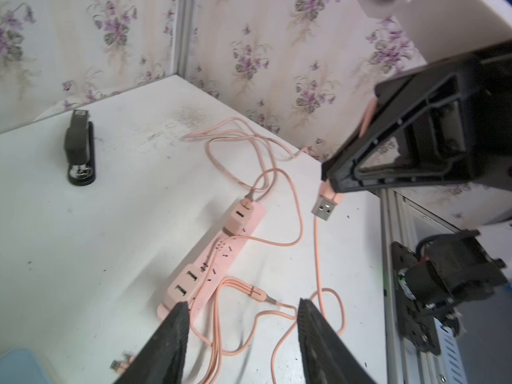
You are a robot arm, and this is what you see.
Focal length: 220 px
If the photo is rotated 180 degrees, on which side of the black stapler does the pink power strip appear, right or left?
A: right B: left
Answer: B: left
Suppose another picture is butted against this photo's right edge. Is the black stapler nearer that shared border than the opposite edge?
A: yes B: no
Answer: B: no
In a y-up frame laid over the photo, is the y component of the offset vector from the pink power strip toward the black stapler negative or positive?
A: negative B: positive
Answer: B: positive
